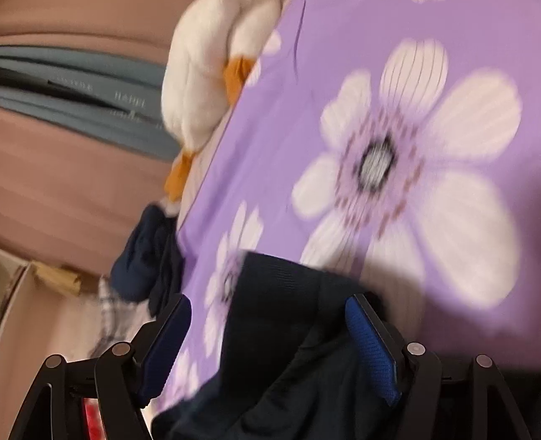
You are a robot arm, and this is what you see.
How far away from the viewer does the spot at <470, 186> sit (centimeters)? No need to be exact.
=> 11 centimeters
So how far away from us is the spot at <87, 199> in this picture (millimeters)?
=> 1204 millimeters
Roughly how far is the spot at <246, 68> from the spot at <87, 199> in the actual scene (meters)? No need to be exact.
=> 1.25 meters
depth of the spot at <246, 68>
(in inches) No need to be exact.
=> 19 inches
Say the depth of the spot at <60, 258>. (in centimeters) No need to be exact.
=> 136 centimeters
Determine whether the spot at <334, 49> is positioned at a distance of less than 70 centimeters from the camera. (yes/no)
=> Yes
